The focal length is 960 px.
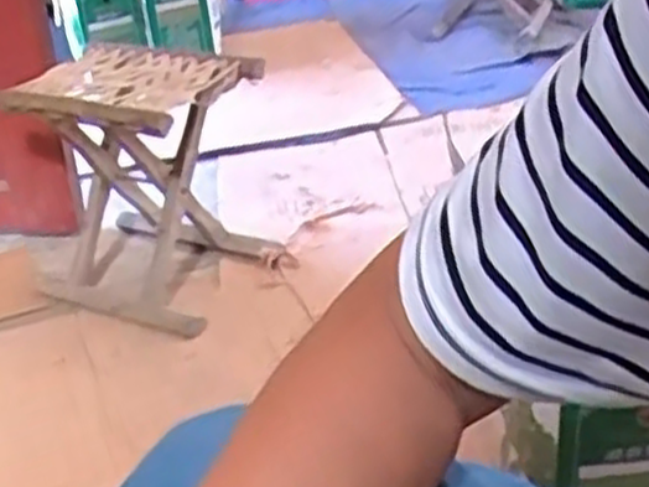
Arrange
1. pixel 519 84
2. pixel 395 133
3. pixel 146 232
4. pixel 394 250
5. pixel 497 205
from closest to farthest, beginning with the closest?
1. pixel 497 205
2. pixel 394 250
3. pixel 146 232
4. pixel 395 133
5. pixel 519 84

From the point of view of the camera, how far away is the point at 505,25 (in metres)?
2.411

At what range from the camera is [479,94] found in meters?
2.131

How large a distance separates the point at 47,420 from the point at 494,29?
1632 mm

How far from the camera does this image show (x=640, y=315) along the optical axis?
1.101 feet

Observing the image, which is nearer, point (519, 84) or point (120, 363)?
point (120, 363)

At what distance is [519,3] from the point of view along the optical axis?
250.3cm

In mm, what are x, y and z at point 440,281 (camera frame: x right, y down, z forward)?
(43, 14, 367)

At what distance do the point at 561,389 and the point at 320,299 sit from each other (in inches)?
42.42

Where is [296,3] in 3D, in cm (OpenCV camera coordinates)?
(-8.2, -70.6, 282.5)

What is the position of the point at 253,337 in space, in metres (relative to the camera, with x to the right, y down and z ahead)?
(-0.101, 0.133, 1.363)

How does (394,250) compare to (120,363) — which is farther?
(120,363)

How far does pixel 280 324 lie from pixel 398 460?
3.371 feet

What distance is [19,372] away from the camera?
1.248 metres

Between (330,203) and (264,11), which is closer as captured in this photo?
(330,203)

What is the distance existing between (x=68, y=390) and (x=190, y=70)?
47.4 centimetres

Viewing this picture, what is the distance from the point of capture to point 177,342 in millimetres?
1321

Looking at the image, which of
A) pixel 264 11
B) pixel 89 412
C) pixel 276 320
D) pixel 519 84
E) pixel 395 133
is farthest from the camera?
pixel 264 11

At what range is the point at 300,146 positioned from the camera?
1877mm

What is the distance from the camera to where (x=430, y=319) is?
1.217 ft

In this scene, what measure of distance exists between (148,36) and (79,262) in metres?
0.783

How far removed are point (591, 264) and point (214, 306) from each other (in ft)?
3.528

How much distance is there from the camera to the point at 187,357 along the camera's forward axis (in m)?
1.307
